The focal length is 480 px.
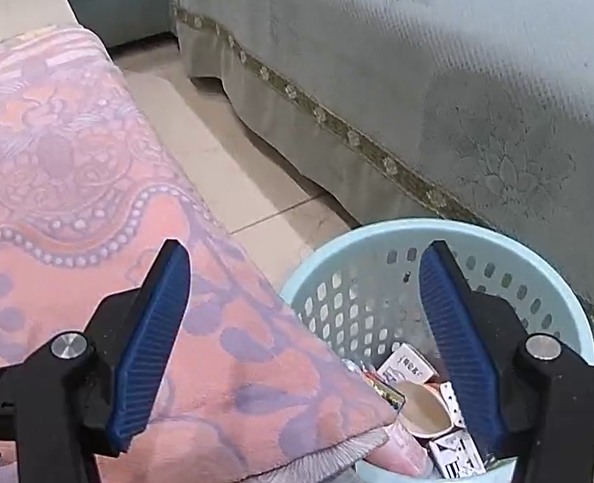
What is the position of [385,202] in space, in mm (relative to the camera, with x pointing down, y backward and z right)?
(-54, -671, 125)

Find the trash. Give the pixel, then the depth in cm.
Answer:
(427, 411), 45.5 cm

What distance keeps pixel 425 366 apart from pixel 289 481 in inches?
15.64

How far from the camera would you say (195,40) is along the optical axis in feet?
3.545

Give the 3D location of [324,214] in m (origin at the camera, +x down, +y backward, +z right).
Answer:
(-0.047, -0.849, 0.048)

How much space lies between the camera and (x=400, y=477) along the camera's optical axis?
296mm

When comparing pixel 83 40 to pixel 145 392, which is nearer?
pixel 145 392

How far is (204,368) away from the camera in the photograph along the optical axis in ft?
0.644

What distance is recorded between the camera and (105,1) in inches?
47.11

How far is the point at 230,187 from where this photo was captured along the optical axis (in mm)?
917

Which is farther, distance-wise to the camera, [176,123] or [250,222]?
[176,123]

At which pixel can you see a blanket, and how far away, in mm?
(14, 191), 276 mm

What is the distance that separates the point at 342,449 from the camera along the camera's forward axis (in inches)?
6.95

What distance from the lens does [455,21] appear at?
44.8cm

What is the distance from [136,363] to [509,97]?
429mm

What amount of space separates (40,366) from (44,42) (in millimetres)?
514

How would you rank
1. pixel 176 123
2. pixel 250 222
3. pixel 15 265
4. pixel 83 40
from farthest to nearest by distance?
pixel 176 123 > pixel 250 222 > pixel 83 40 > pixel 15 265

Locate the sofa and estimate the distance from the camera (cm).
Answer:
[545,98], 37.9 cm

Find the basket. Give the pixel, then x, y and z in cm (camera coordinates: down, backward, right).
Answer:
(375, 277), at (3.8, -49.3, 8.0)

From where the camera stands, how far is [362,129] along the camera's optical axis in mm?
638

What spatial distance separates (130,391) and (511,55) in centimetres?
44.2
